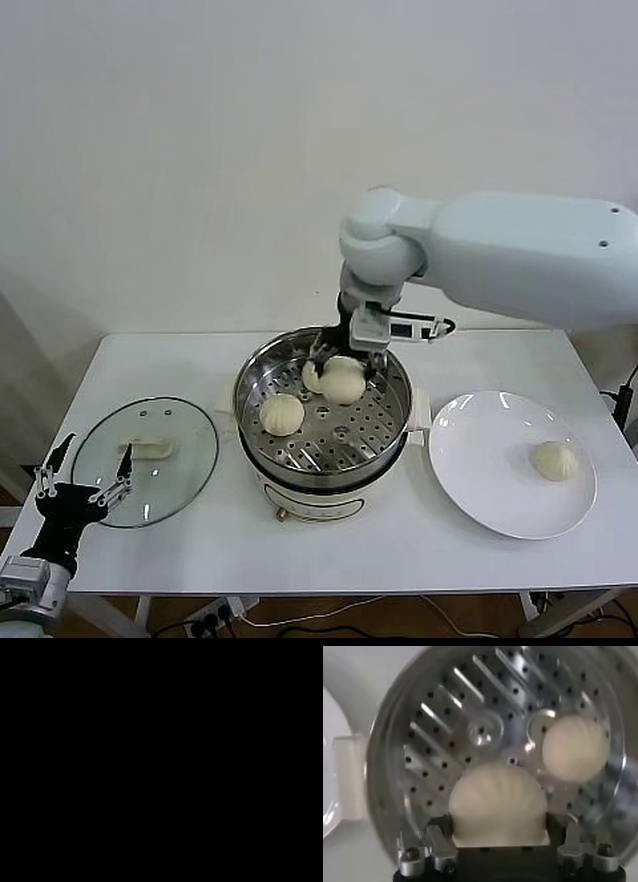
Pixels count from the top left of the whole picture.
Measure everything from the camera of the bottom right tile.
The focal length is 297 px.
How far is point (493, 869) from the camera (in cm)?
15.0
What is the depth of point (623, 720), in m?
0.338
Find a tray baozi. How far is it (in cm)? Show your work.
Position in the image: (576, 746)
Edge pixels: (543, 738), (607, 760)
Apparent span = sqrt((607 - 543)^2 + (760 - 738)^2) = 68 px
Physical span ≈ 7.2 cm
Distance from the camera = focal length * physical span / apparent span = 297 * 7.2 / 68 = 31.4 cm
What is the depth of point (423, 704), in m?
0.317
